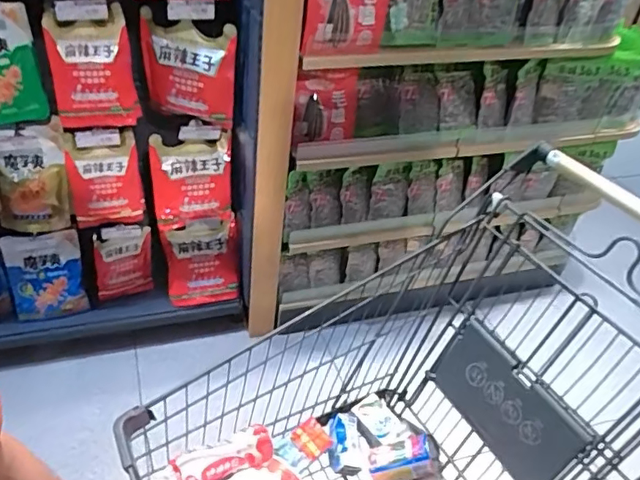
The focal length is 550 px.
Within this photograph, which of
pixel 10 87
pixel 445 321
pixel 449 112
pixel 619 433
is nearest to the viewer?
pixel 619 433

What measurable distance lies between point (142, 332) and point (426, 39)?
3.874 ft

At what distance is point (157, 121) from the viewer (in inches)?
55.75

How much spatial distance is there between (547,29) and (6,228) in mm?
1592

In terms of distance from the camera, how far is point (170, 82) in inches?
54.48

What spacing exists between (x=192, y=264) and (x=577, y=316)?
44.26 inches

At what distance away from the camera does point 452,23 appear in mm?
1359

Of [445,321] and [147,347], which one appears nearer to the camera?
[445,321]

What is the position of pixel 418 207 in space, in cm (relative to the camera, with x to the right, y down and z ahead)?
(31.3, -10.4, 178.7)

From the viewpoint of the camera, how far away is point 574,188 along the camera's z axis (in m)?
1.828

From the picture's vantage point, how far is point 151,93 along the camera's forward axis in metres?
1.411

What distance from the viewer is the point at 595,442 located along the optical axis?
0.795 metres

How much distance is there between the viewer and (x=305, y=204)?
1.528 m

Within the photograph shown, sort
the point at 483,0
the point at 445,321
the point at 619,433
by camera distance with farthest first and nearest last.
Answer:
the point at 483,0
the point at 445,321
the point at 619,433

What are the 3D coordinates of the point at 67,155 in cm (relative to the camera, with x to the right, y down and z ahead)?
(-64.3, -21.4, 136.7)

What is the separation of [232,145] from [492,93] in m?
0.743

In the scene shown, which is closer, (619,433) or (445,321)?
(619,433)

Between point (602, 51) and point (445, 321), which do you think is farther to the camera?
point (602, 51)

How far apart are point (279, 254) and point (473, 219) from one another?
75.2 cm

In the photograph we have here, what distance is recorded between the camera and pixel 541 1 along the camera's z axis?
5.049 feet

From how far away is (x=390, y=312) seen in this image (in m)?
1.089

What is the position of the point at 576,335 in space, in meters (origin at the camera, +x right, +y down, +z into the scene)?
(0.378, 0.143, 0.827)

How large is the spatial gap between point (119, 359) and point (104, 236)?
42.5cm
